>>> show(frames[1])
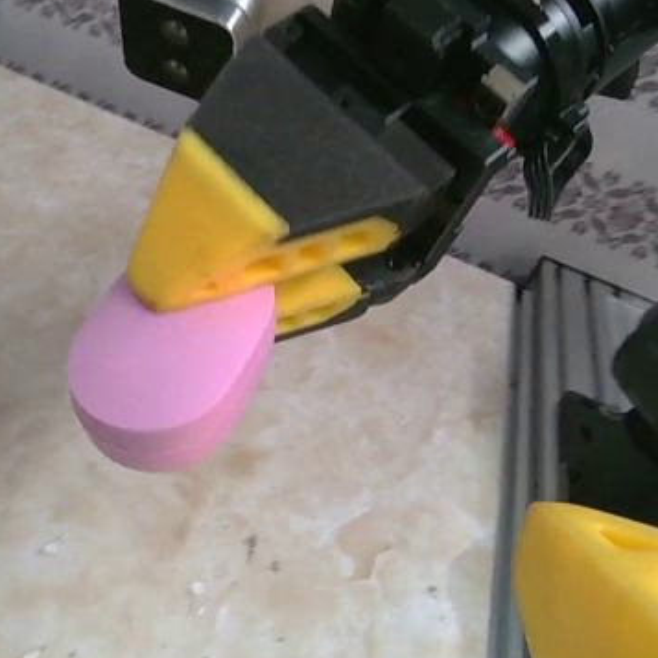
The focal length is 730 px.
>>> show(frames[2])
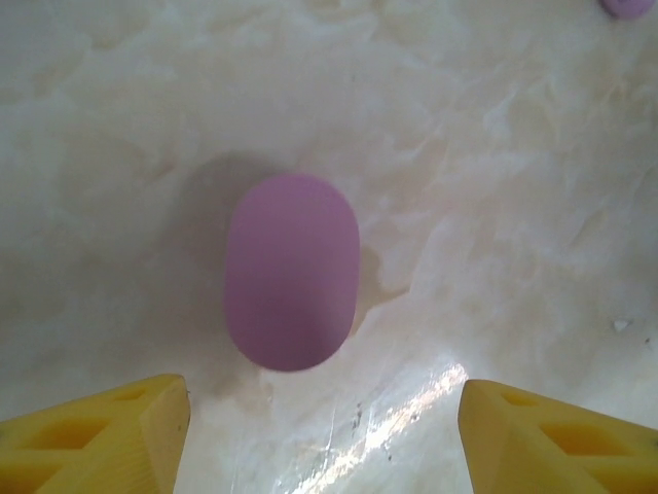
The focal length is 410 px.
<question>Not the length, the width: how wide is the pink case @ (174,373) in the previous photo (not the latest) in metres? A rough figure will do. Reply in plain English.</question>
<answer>In reality, the pink case @ (174,373) in the previous photo (not the latest) is 0.04 m wide.</answer>
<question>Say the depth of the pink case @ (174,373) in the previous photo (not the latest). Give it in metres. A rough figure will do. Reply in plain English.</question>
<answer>Measured from the camera, the pink case @ (174,373) in the previous photo (not the latest) is 0.16 m away.</answer>
